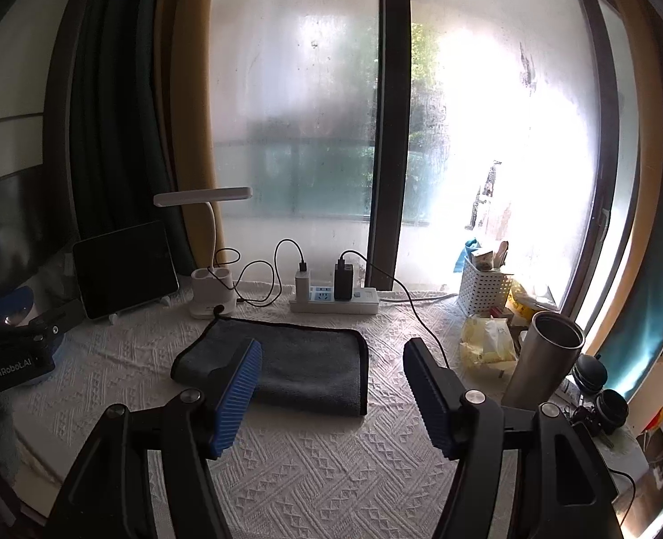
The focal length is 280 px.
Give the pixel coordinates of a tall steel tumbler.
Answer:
(544, 361)

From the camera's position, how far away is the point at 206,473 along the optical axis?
49 millimetres

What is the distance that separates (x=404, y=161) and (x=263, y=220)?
406mm

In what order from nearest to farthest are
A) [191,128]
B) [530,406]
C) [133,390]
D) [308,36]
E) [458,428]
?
[458,428], [530,406], [133,390], [191,128], [308,36]

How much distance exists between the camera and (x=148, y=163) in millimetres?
490

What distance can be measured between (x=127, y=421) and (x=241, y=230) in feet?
2.437

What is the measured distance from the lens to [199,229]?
1.952 feet

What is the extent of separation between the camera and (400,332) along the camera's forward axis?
0.522m

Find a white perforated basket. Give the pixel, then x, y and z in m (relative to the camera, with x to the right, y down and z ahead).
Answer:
(484, 296), at (0.326, 0.058, 0.524)

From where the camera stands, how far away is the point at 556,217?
0.669 m

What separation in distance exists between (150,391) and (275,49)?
79.9 cm

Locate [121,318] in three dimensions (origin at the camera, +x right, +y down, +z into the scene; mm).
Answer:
(-472, 109, 482)

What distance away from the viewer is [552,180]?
0.620 meters

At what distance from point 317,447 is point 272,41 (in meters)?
0.860

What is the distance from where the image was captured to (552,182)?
0.621m

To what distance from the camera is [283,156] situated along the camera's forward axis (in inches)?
26.33

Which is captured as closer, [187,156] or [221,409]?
[221,409]

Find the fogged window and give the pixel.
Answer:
[300, 110]

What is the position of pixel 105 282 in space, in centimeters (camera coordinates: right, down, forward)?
(-50.3, 3.0, 46.4)

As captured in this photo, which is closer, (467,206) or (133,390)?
(133,390)
